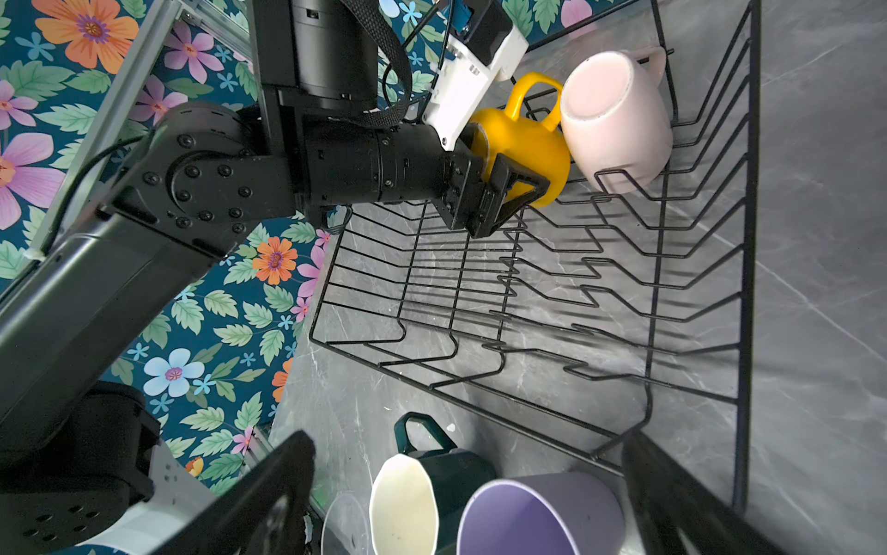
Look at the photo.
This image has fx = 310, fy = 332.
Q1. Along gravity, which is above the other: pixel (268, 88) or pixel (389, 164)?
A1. pixel (268, 88)

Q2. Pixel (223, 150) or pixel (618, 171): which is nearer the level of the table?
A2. pixel (618, 171)

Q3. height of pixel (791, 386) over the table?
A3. 0.000 m

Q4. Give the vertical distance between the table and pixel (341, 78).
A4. 0.265 m

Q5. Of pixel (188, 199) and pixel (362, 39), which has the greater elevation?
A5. pixel (188, 199)

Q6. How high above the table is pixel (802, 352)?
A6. 0.000 m

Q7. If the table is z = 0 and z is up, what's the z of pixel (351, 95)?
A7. 0.256 m

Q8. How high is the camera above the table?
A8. 0.325 m

